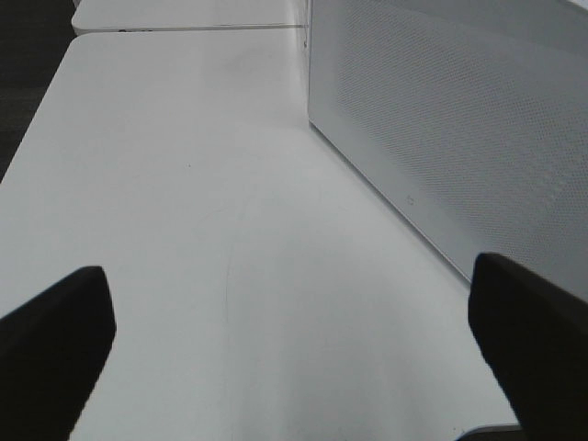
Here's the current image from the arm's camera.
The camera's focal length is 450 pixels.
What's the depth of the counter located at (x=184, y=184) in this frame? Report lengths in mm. 463
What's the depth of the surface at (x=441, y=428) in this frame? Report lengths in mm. 305
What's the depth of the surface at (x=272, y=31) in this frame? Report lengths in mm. 666
